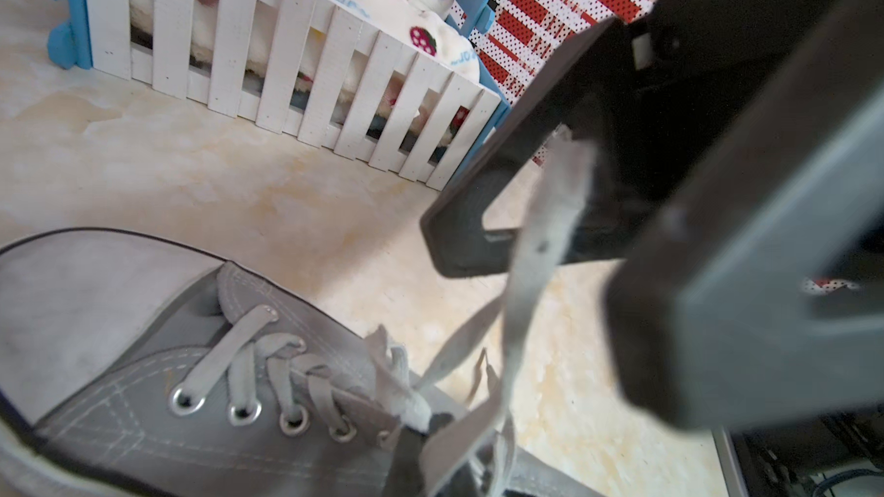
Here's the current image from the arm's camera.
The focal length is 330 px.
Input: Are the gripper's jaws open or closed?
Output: They are open.
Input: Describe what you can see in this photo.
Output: A grey canvas shoe with a pale toe and light laces is on a pale, marbled surface, with a black gripper reaching in from the right. Behind them is a white slatted fence-like piece with light blue ends and soft-looking fabric behind it. A red and white patterned material shows at the top.
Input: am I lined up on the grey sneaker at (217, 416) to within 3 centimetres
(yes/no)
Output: No
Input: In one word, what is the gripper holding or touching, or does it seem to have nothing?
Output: Shoelace
